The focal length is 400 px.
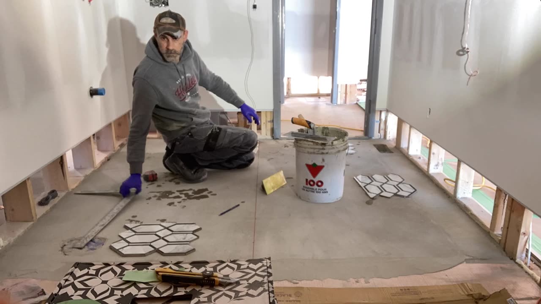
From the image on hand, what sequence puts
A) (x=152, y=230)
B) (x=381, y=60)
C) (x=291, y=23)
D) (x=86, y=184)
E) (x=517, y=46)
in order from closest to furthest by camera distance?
(x=517, y=46), (x=152, y=230), (x=86, y=184), (x=381, y=60), (x=291, y=23)

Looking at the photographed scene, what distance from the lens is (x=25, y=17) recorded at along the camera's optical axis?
207 centimetres

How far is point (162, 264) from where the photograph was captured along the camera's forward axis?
4.62 ft

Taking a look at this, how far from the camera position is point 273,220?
2.22 m

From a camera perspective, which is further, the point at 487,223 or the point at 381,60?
the point at 381,60

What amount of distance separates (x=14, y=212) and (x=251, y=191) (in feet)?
4.34

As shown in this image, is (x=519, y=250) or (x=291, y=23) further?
(x=291, y=23)

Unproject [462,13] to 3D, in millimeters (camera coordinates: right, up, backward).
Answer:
(1072, 774, -2260)

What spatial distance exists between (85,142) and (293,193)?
155 centimetres

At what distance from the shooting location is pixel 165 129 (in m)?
2.66

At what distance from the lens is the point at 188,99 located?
106 inches

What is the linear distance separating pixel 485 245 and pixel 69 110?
2.49 metres

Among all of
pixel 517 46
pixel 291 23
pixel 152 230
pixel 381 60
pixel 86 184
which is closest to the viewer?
pixel 517 46

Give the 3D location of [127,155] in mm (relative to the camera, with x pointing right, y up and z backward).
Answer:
(-840, -21, -2379)

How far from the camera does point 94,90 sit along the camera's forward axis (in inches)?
112

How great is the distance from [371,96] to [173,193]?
2035 mm

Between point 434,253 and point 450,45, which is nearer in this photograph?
point 434,253

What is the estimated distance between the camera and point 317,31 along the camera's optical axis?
549 cm

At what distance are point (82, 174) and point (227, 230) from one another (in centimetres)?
137

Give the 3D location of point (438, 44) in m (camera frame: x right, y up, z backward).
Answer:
(1.07, 0.69, -2.57)

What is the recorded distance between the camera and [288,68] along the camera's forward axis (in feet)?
18.6

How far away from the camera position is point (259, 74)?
3617 mm

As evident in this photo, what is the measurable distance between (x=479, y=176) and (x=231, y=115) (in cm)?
241
